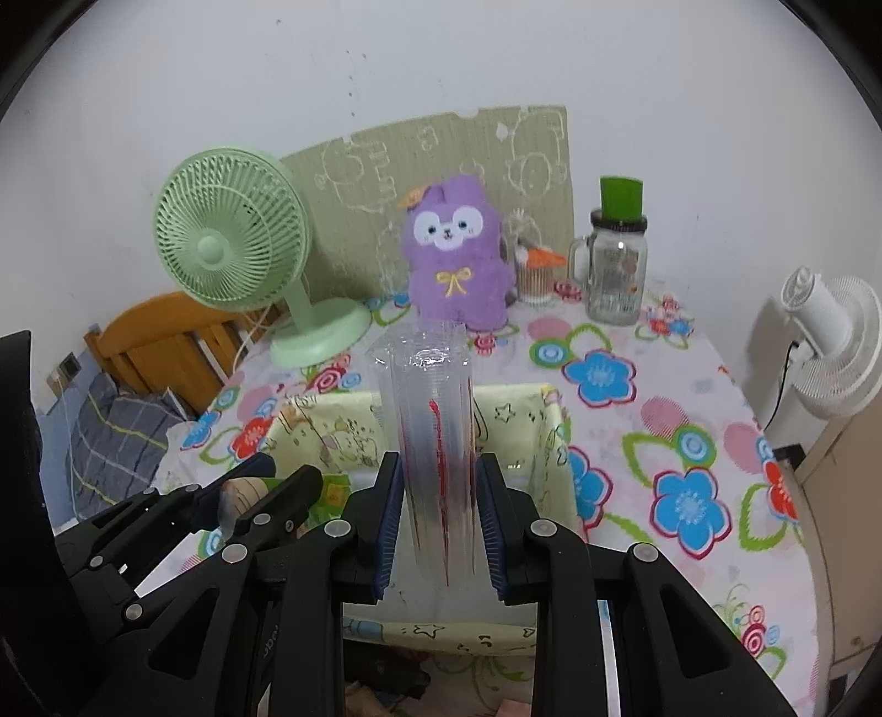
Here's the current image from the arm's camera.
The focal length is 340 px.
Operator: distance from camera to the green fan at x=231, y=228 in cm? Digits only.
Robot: 28.5
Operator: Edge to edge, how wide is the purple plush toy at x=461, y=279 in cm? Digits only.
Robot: 11.9
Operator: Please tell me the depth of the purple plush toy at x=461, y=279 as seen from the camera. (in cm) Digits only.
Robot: 40.6
